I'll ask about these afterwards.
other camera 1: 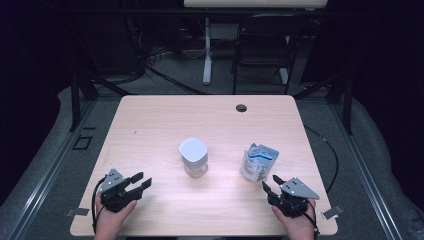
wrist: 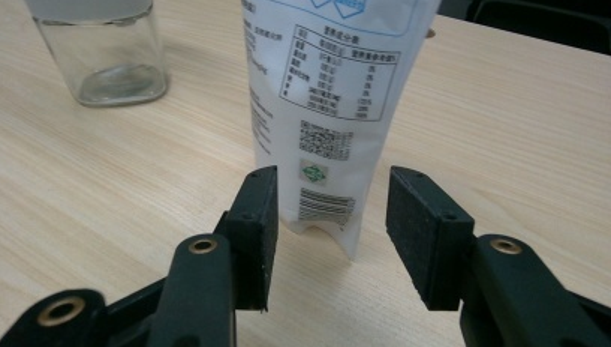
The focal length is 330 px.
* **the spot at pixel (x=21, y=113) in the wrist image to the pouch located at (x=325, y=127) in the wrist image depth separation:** 0.12 m
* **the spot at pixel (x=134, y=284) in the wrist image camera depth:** 0.16 m
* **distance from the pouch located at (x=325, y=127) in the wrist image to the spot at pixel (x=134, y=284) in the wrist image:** 0.12 m
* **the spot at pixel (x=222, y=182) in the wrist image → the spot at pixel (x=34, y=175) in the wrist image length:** 0.12 m
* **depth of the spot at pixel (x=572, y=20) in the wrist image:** 1.11 m
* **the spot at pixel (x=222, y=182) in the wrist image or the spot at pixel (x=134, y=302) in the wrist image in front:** the spot at pixel (x=134, y=302) in the wrist image
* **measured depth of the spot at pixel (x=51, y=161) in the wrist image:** 0.21 m
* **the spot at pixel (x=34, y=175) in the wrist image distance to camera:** 0.20 m
